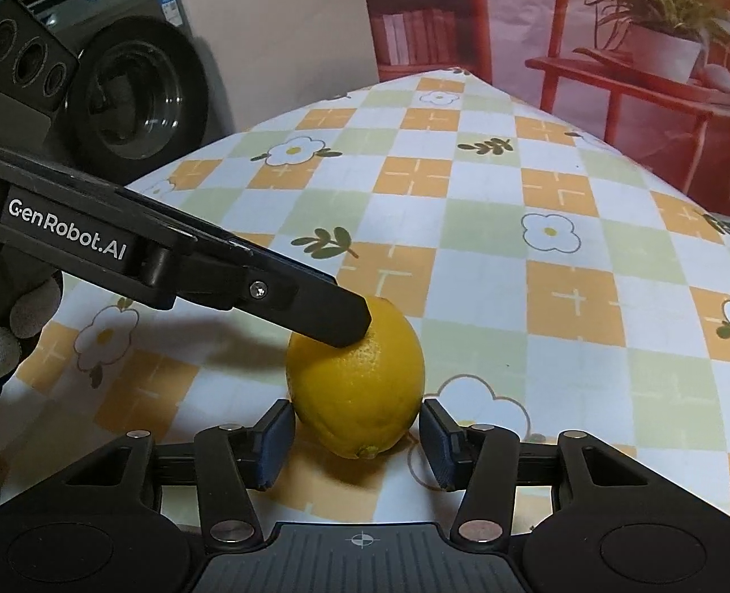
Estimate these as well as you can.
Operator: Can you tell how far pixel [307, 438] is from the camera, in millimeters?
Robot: about 182 millimeters
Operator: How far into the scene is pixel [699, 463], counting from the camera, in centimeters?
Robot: about 13.7 centimeters
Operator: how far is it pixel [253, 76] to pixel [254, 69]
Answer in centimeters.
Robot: about 2.3 centimeters
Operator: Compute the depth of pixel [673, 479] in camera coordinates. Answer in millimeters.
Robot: about 137 millimeters
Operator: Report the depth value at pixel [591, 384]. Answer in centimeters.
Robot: about 17.9 centimeters
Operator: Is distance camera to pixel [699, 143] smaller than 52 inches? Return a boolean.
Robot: true
